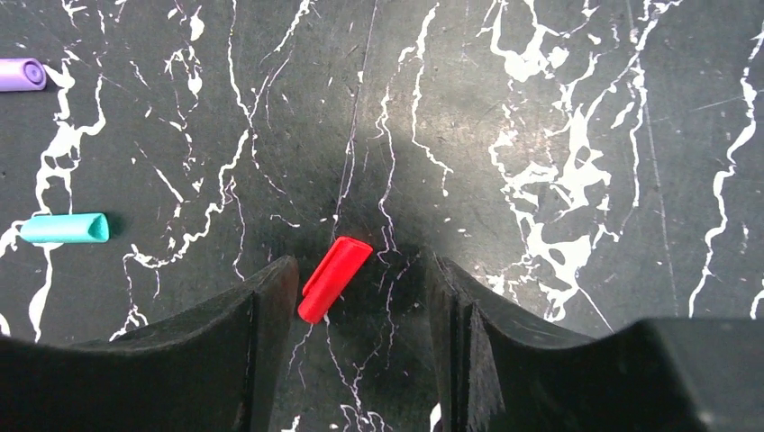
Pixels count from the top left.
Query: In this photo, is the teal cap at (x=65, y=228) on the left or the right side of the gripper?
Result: left
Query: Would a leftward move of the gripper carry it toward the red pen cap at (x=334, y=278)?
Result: yep
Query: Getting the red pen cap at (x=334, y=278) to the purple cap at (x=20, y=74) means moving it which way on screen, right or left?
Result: left
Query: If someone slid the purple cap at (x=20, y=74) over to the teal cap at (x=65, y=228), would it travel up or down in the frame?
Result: down
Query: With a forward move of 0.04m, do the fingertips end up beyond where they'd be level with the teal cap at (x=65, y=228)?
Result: yep
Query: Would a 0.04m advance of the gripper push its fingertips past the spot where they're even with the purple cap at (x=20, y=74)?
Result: nope
